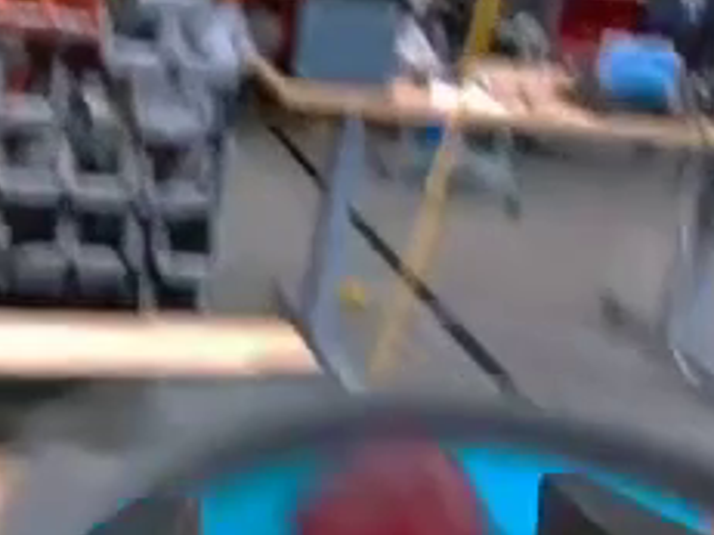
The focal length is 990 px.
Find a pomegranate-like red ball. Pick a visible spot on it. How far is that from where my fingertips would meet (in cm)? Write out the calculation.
Where the fingertips would meet: at (364, 506), depth ≈ 10.9 cm
Pomegranate-like red ball: at (394, 521), depth ≈ 21.0 cm
Forward = object depth - fingertip depth = 21.0 - 10.9 = 10.1 cm
Right of the fingertips ≈ 1.6 cm
Down from the fingertips ≈ 2.0 cm
Total distance = √(forward² + right² + down²) = √(10.1² + 1.6² + 2.0²) = 10.4 cm
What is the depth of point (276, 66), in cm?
215.3
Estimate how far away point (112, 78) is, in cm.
206.6
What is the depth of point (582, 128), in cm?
221.2
